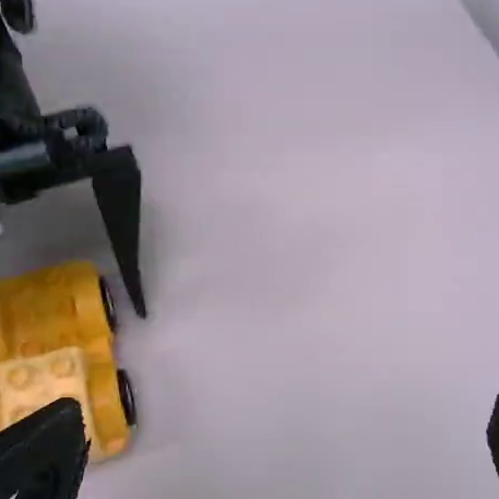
Q1. Which side of the fingers is the yellow toy taxi near (43,323) on, and how far over? Roughly is fine.
A1. From here, 0.11 m to the left.

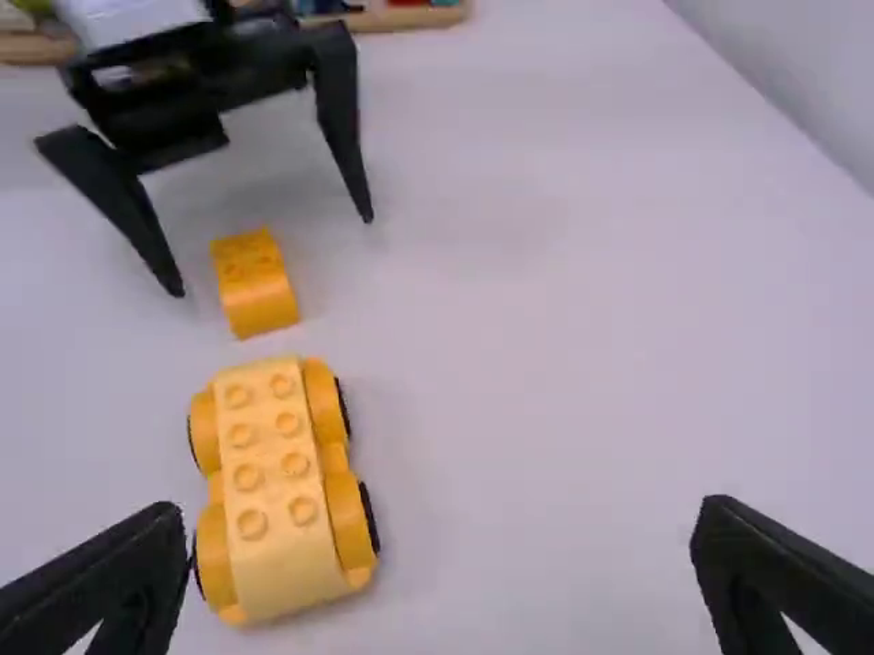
Q2. Which side of the fingers is the studded yellow block near (260,303) on, and how far over? Roughly is fine.
A2. From here, 0.08 m to the left.

